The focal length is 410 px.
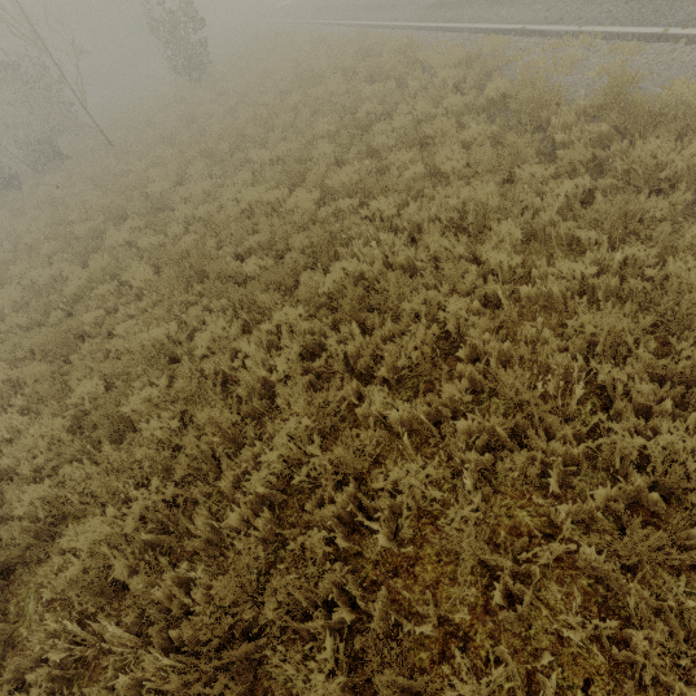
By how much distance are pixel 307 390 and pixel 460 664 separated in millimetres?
2866

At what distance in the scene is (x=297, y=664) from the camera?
326 cm

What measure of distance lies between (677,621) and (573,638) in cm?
58

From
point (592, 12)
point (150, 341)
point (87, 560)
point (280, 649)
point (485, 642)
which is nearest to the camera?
point (485, 642)

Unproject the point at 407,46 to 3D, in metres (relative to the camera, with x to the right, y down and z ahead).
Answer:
(1.73, -8.73, 11.45)

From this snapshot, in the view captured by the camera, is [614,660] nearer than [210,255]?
Yes

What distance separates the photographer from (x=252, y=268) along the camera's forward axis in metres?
6.71

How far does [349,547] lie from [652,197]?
5.20 meters

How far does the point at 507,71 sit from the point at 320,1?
32817mm

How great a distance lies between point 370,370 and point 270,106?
12.7m

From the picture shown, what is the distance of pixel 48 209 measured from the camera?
15457 millimetres

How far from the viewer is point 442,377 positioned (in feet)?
13.8

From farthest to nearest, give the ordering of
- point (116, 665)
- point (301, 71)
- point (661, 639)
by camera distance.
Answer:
point (301, 71), point (116, 665), point (661, 639)

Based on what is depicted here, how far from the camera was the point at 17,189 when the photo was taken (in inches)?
830

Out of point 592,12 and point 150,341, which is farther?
point 592,12

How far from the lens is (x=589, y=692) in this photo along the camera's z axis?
2.67 metres

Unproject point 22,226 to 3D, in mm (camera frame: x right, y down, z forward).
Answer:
(-11187, -4227, 14103)

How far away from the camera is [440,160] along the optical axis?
7.07 metres

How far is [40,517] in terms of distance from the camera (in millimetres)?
5124

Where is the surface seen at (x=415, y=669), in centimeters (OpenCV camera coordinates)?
(46, 216, 293)

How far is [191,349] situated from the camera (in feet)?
20.6

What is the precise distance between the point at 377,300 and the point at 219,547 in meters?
3.27

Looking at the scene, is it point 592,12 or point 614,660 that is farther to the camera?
point 592,12
